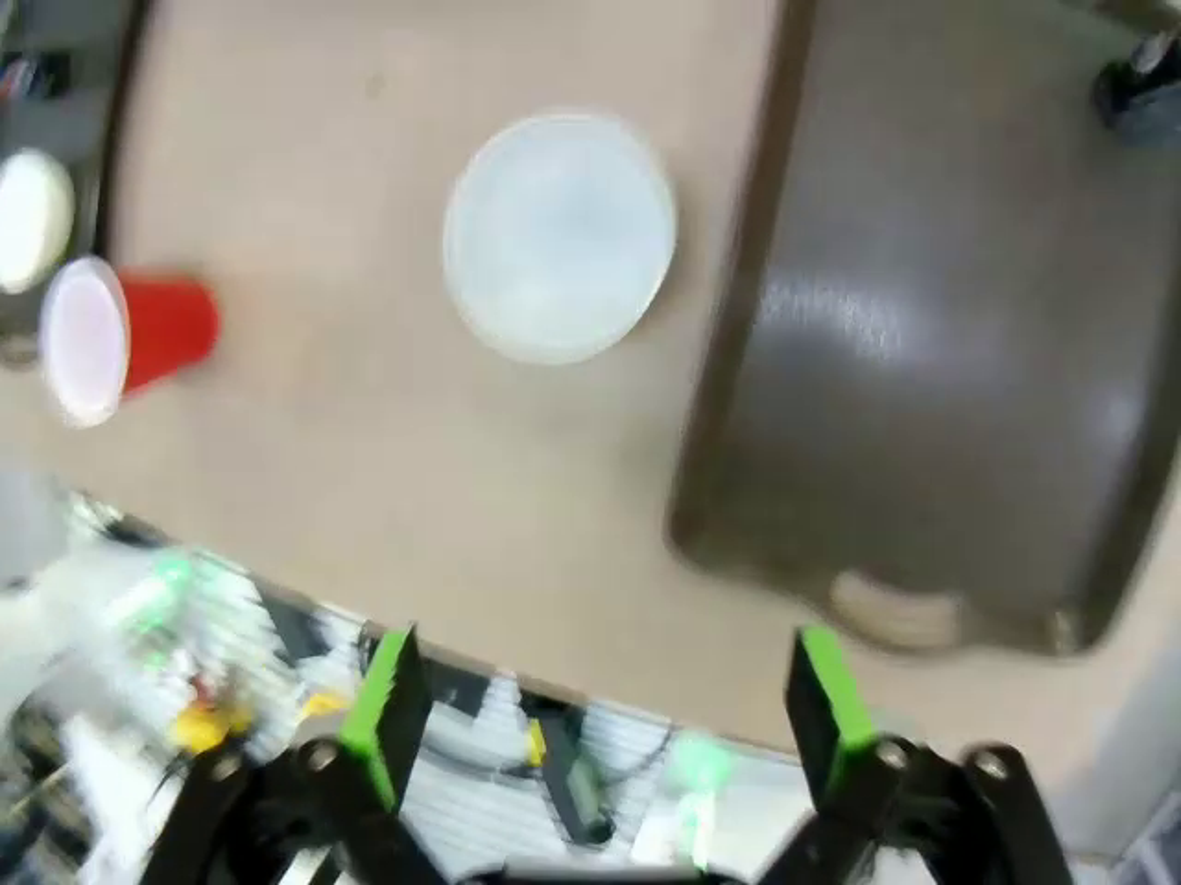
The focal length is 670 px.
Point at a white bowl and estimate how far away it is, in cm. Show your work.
Pixel: (560, 229)
Edge pixels: (443, 238), (674, 238)
Apparent size = 674 - 443 = 231 px
Actual size ≈ 11.5 cm
Distance = focal length · actual size / apparent size = 670 · 11.5 / 231 = 33.4 cm
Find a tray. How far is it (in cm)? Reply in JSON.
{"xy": [932, 437], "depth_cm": 32.7}
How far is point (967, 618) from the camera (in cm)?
34.0
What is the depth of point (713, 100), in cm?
31.3
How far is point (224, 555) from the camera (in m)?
0.48
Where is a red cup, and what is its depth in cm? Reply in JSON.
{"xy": [120, 330], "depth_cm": 32.0}
